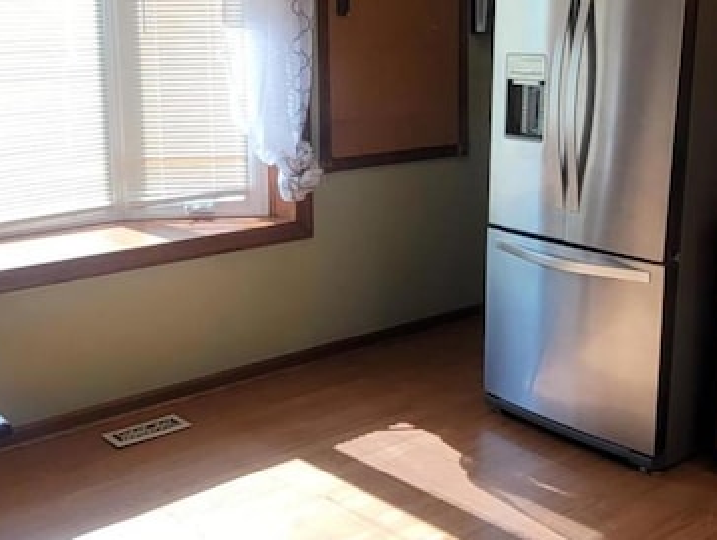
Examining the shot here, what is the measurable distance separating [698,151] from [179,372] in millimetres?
2164

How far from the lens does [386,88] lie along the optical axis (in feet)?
14.1

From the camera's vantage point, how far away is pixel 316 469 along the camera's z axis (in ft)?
10.8

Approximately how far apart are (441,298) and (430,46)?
1.26 meters

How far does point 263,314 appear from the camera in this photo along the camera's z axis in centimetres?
410

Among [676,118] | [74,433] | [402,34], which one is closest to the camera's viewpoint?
[676,118]

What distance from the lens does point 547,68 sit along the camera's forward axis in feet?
10.6

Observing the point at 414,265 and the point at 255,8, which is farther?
the point at 414,265

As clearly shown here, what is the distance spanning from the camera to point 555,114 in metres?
3.22

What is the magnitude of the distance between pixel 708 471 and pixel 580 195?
102cm

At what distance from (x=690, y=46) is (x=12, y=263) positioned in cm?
241

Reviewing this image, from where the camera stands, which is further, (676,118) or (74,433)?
(74,433)

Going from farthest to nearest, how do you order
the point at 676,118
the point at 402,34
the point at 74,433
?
the point at 402,34 > the point at 74,433 > the point at 676,118

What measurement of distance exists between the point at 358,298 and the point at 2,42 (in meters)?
1.89

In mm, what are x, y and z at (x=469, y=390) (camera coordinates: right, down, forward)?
(463, 497, 3993)

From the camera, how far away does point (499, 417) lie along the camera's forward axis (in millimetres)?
3705

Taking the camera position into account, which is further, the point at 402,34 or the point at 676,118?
the point at 402,34

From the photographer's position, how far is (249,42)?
370 centimetres

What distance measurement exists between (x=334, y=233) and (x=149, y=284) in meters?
0.92

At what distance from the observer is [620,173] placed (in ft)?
10.1

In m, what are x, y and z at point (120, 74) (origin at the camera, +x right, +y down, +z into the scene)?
(-0.97, -0.80, 3.82)

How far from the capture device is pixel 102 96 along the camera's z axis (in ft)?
12.5

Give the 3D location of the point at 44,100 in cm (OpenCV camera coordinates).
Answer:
(-123, -67, 368)
